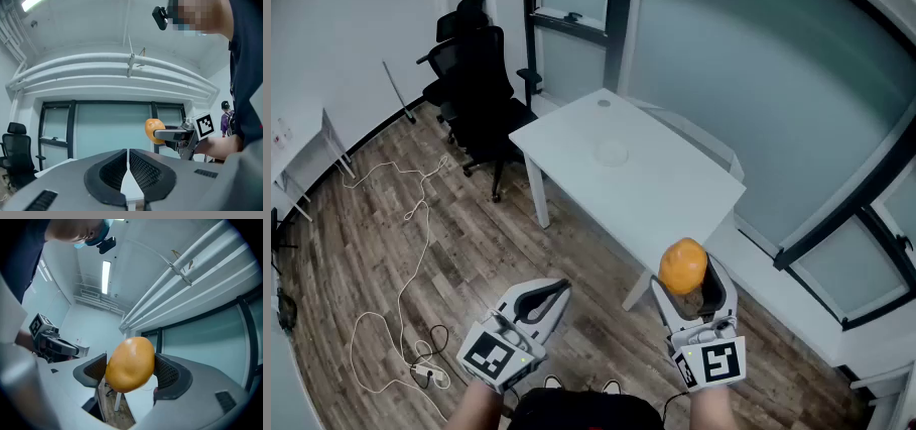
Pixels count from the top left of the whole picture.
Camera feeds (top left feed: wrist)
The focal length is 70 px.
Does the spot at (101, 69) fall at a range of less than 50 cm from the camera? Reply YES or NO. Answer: NO
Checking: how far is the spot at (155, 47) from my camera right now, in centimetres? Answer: Roughly 173.0 cm from the viewpoint.
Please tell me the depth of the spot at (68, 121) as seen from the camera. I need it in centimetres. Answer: Depth: 115.5 cm.
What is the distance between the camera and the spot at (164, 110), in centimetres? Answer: 170.4 cm or so.
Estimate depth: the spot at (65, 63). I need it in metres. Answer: Somewhere near 0.728 m.
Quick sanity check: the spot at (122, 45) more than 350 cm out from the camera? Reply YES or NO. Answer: NO
